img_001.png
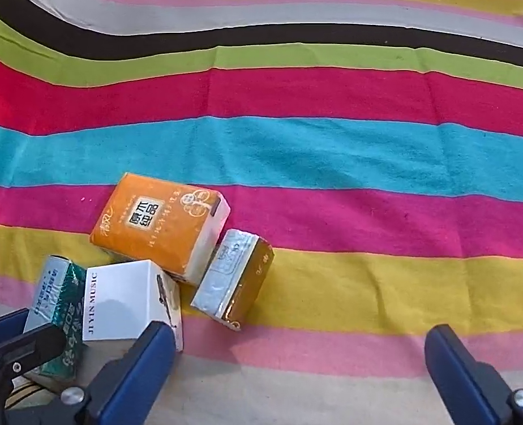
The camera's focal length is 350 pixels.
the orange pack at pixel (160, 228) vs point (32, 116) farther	Point (32, 116).
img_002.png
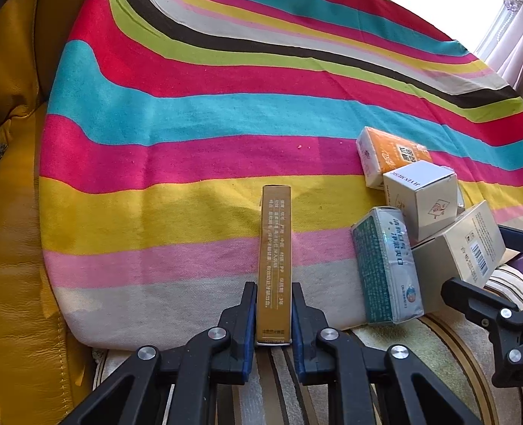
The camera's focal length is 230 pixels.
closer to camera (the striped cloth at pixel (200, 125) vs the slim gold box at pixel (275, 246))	The slim gold box.
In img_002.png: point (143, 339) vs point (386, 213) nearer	Point (143, 339).
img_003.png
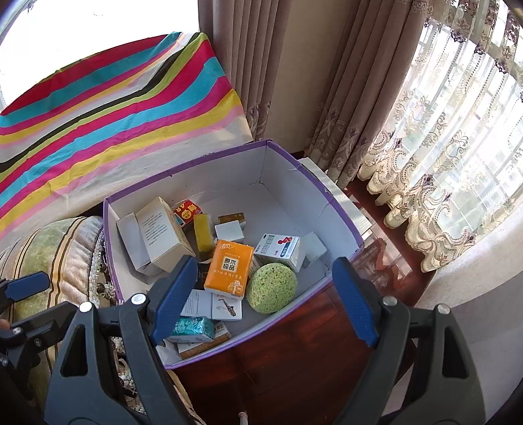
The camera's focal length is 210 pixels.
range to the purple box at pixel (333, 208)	30 cm.
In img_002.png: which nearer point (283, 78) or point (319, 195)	Point (319, 195).
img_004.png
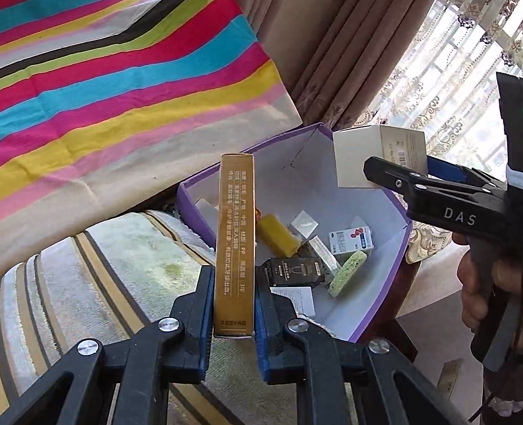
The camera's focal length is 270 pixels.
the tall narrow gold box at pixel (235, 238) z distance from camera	10 cm.
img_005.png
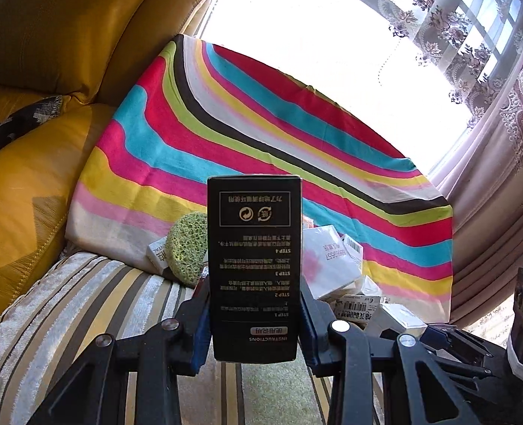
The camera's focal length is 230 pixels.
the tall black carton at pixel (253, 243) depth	9 cm.
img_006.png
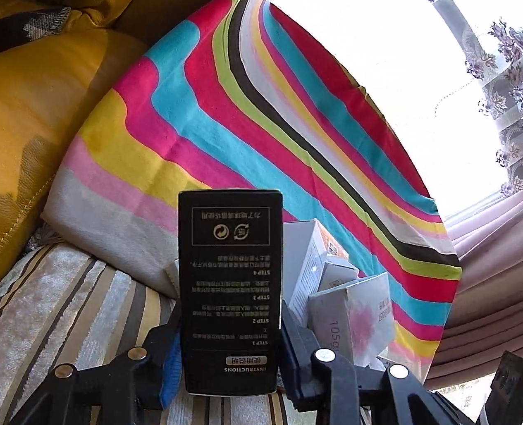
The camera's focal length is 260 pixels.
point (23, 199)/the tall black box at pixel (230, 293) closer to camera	The tall black box at pixel (230, 293).
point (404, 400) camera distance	5 cm.
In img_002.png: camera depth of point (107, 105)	15 cm.
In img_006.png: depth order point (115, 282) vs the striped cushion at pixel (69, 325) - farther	Point (115, 282).
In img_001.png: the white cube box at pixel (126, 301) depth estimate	15 cm.
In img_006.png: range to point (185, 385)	8 cm.
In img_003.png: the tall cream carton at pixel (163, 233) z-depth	25 cm.
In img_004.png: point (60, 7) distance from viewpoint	33 cm.
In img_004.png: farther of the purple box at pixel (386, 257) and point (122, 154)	The purple box at pixel (386, 257).
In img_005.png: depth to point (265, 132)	55 cm.
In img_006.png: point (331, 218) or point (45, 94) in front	Point (45, 94).
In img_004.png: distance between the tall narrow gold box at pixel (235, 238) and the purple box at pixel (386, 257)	36 cm.
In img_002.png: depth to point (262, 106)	20 cm.
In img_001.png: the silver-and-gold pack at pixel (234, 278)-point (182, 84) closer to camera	The silver-and-gold pack at pixel (234, 278).
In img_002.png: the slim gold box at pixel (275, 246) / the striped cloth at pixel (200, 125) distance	13 cm.
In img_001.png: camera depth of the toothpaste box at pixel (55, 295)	17 cm.
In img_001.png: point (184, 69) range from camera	31 cm.
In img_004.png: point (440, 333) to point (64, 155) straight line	124 cm.
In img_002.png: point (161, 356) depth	7 cm.
